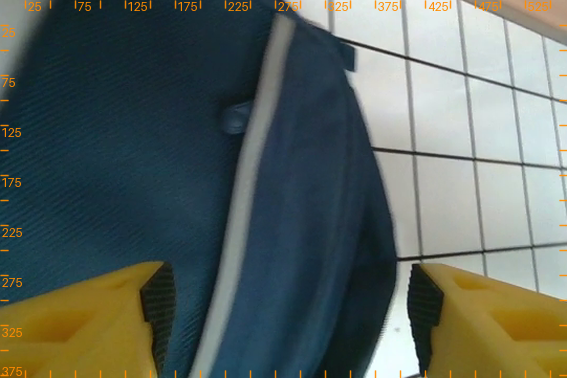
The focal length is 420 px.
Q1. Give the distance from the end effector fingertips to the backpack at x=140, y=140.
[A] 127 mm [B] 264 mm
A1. A

